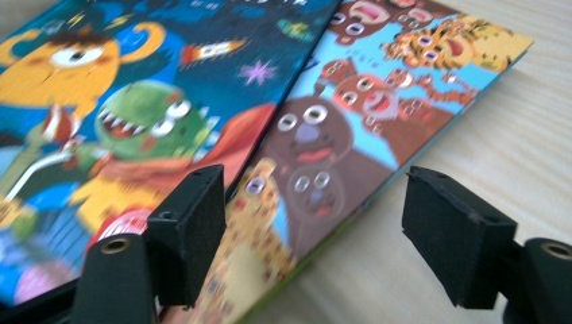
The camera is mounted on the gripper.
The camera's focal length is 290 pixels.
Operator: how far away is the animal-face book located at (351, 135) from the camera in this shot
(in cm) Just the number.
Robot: 15.1
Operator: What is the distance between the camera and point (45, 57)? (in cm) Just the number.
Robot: 19.6
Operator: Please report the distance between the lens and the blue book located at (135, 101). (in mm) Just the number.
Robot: 167
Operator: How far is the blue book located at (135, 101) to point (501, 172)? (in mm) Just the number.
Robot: 212
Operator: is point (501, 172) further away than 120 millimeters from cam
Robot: yep
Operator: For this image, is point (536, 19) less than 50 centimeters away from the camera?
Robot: yep
